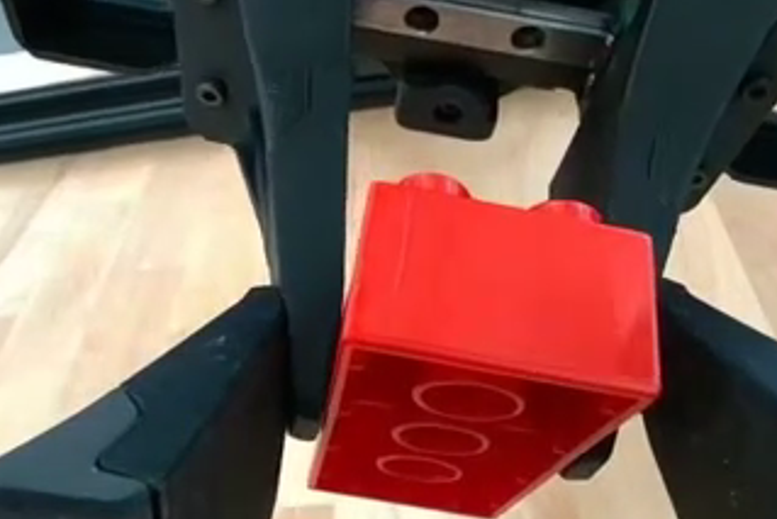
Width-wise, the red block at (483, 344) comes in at 1.4 in.
